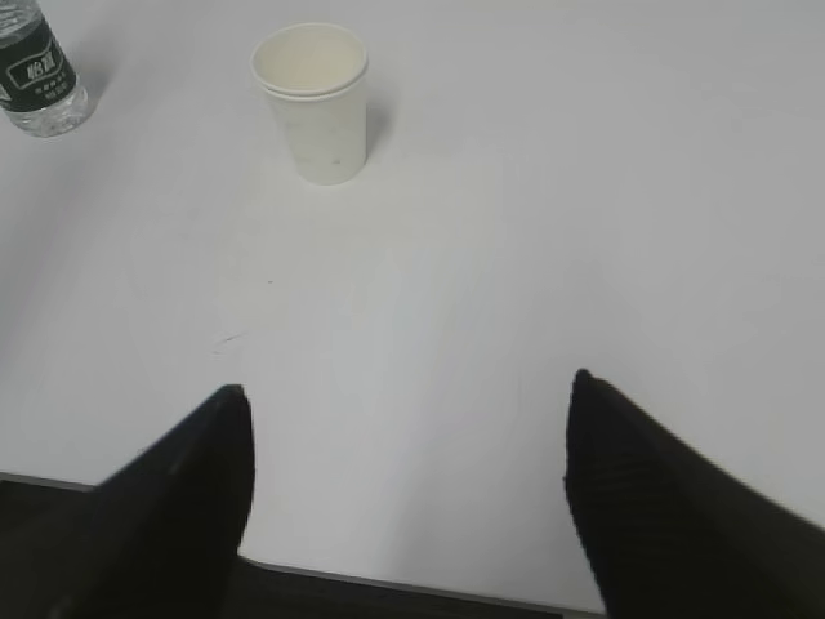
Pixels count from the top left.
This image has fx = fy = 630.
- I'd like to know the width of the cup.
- 6.2cm
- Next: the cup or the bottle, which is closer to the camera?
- The cup
